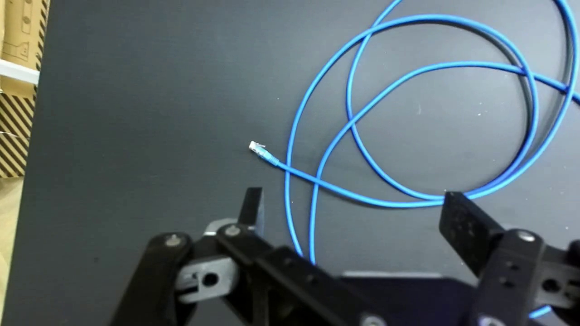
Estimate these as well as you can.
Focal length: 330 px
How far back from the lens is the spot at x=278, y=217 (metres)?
It's roughly 0.415 metres from the lens.
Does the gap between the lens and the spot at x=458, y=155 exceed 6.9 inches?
yes
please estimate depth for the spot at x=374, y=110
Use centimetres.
I'd estimate 39.9 centimetres.
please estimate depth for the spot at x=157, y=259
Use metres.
Around 0.099 metres.
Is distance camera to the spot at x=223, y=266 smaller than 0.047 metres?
no
